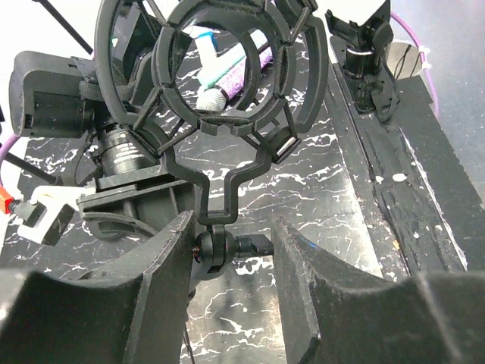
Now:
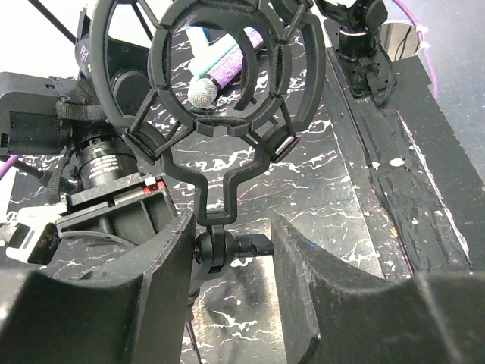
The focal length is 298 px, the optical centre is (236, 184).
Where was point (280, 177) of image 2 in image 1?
[286, 187]
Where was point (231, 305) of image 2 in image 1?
[237, 312]
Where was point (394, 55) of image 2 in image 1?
[397, 74]
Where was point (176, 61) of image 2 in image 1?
[184, 70]
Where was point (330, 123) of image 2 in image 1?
[335, 137]
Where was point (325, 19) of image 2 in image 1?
[332, 36]
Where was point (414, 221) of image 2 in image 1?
[416, 235]
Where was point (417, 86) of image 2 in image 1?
[419, 105]
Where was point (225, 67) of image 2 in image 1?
[234, 78]
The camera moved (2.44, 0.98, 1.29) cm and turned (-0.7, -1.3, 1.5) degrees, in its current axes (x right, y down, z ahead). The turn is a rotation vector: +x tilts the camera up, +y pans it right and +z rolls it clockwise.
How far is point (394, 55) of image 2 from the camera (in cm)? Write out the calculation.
Same point in image 1: (397, 74)
Lens distortion: small
Corrected for the turn = (397, 74) rotated by (0.7, 1.3, -1.5) degrees = (404, 64)
Parallax in x = 404 - 394 = 10 px
Pixels from centre = 404 - 236 = 168 px
Depth = (focal length * move right - pixels from centre * move ahead) / parallax = (298 * 2.44 - 168 * 1.29) / 10 = (727.12 - 216.72) / 10 = 510.4 / 10 = 51.0 cm
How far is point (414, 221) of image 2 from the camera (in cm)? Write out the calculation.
Same point in image 1: (416, 235)
Lens distortion: small
Corrected for the turn = (416, 235) rotated by (0.7, 1.3, -1.5) degrees = (426, 227)
Parallax in x = 426 - 414 = 12 px
Pixels from centre = 426 - 236 = 190 px
Depth = (focal length * move right - pixels from centre * move ahead) / parallax = (298 * 2.44 - 190 * 1.29) / 12 = (727.12 - 245.1) / 12 = 482.02 / 12 = 40.2 cm
